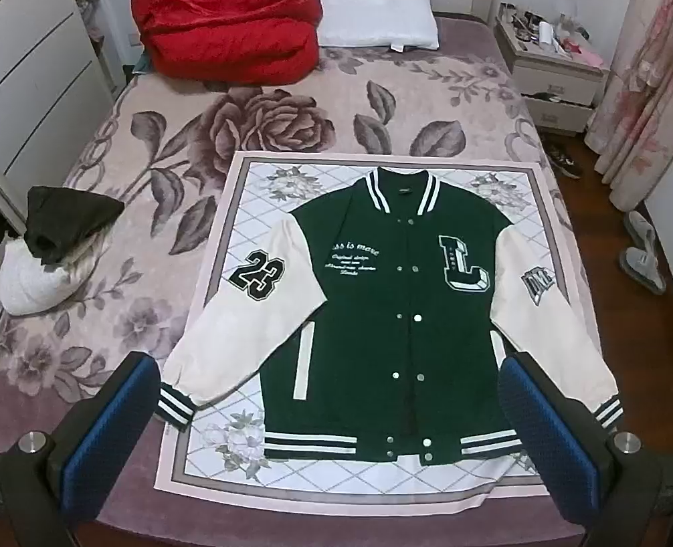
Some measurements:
How far is pixel (454, 378) from where the picture was taken in millimeters? Leave out the unit.
780

Where in the image do you see a white patterned cloth, and how far from the camera (in millimeters)? If something is missing from the image, reply "n/a".
(258, 183), 1074 mm

Which is the more distant of pixel (603, 286) and the green varsity jacket near (392, 310)? If something is missing from the image, reply "n/a".
pixel (603, 286)

how far away is the nightstand near (552, 69) from pixel (332, 0)
(Unit: millimeters) Leave out the unit. If something is missing from the image, reply "n/a".
1059

Distance to pixel (27, 156) exceeds distance to the red quilt near (225, 9) by how much in millimeters? Leave out the unit. If something is missing from the image, reply "n/a".
264

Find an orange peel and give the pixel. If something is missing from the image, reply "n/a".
n/a

